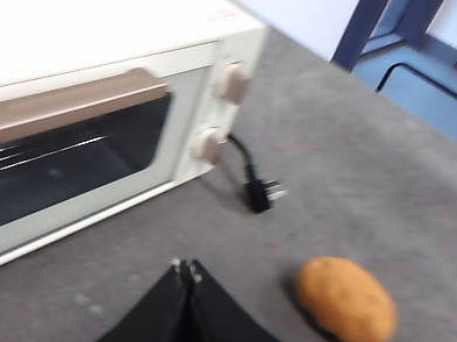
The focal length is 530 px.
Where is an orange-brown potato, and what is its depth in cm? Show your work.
Location: (343, 299)
Edge pixels: (315, 329), (371, 273)
Size in the image = √((371 - 315)² + (329 - 273)²) = 79 px
True size ≈ 7.4 cm
Distance = focal length × true size / size in the image = 530 × 7.4 / 79 = 49.6 cm
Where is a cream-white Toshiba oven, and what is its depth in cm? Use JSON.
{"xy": [16, 95], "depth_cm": 31.7}
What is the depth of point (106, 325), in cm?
43.7
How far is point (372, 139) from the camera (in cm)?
78.7
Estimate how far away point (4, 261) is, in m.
0.424
